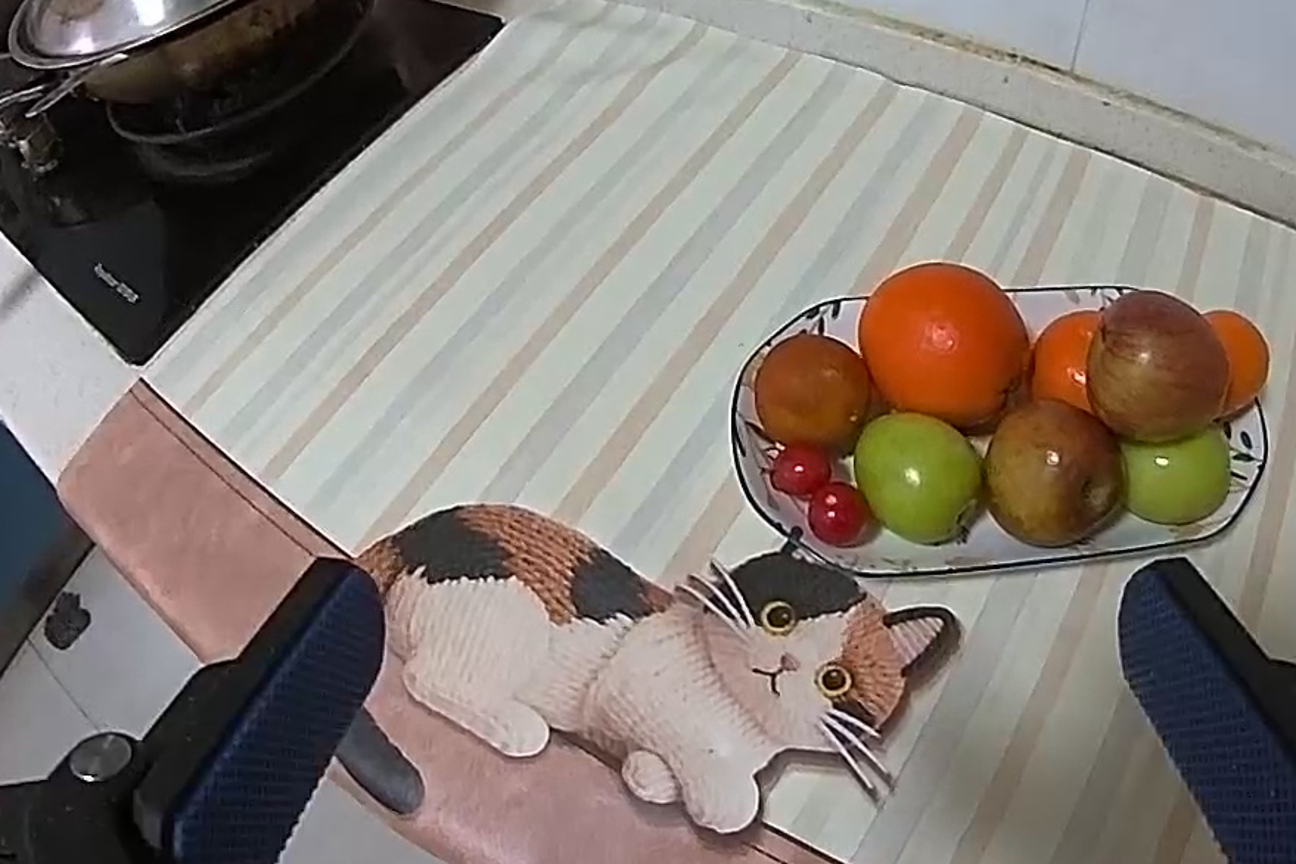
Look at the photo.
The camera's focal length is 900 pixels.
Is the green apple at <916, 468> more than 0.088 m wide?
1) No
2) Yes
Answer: 1) No
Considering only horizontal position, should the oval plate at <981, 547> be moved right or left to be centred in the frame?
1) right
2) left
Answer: 2) left
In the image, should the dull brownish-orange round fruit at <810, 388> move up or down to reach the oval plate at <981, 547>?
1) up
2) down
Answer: 2) down
